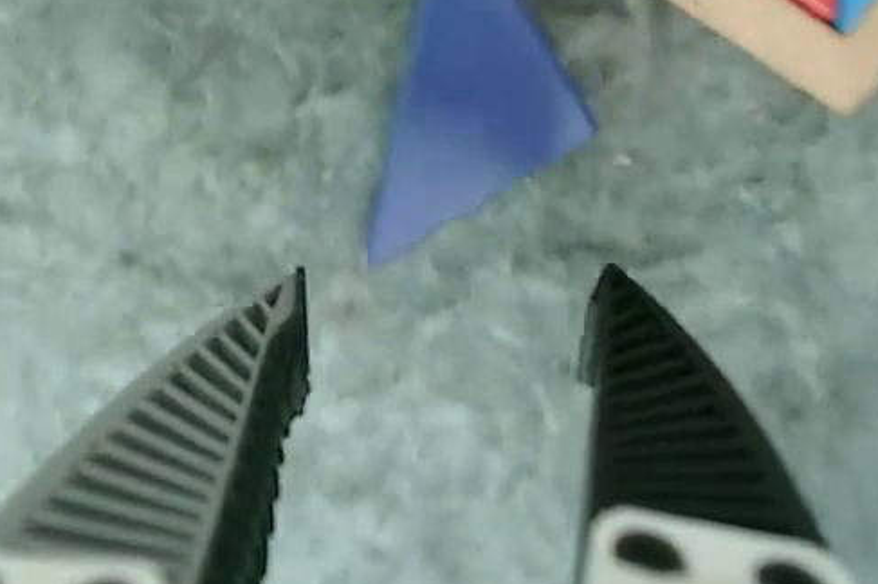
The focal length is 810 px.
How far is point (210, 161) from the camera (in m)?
0.152
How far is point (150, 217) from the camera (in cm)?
15.7
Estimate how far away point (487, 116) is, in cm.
14.2
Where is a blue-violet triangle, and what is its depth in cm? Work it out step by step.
Pixel: (478, 103)
Endpoints: (406, 73), (590, 111)
Apparent span = sqrt((590 - 406)**2 + (111 - 73)**2) = 188 px
Actual span ~ 3.2 cm
Distance = focal length * actual span / apparent span = 810 * 3.2 / 188 = 13.8 cm
